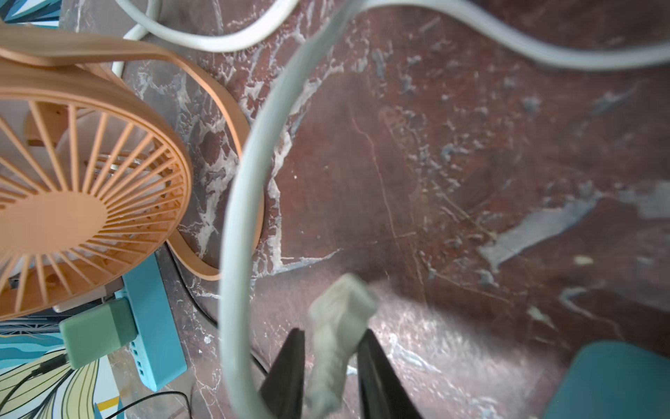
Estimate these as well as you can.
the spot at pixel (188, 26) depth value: 15.6 centimeters.
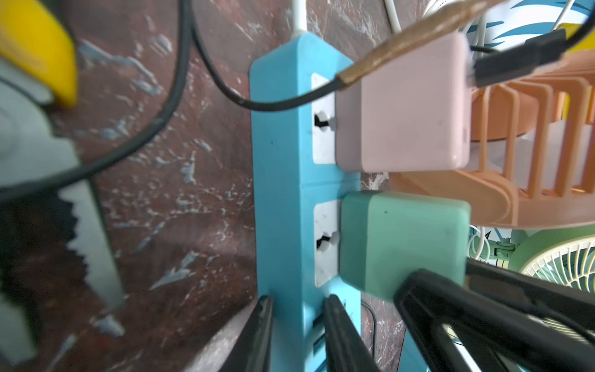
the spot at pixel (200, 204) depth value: 8.3 centimeters.
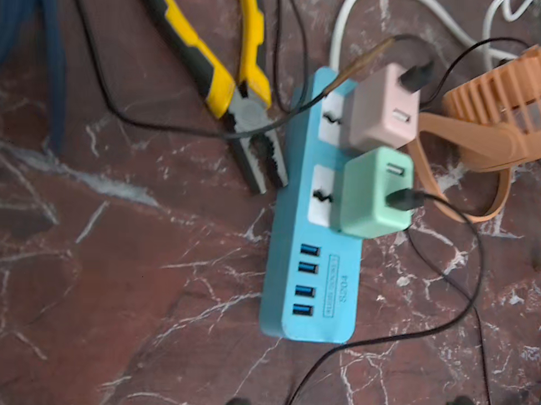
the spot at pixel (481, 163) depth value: 26.2 centimeters.
